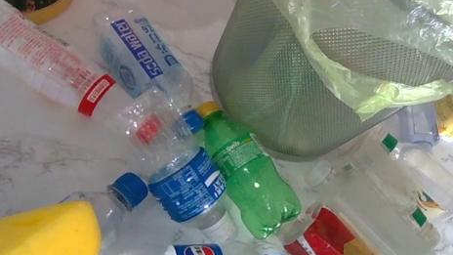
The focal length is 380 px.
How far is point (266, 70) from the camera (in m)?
0.370
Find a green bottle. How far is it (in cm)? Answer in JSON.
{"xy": [267, 201], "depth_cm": 38.5}
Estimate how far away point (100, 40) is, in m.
0.407
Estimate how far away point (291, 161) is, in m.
0.479
